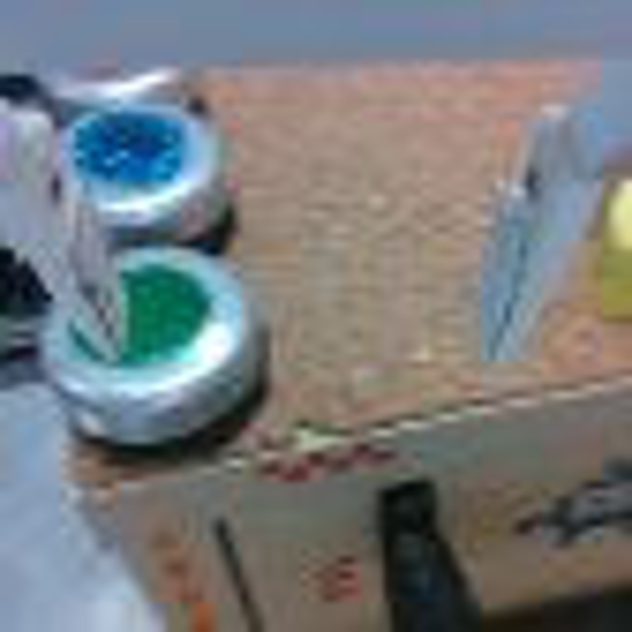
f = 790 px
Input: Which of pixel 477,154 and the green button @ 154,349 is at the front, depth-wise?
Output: The green button @ 154,349
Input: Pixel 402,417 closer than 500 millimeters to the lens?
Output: Yes
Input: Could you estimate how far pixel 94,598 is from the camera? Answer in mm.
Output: Around 655 millimeters
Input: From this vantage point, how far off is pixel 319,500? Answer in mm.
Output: Around 292 millimeters
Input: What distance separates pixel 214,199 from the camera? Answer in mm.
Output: Around 293 millimeters
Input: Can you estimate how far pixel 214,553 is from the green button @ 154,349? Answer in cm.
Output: Around 9.4 centimeters
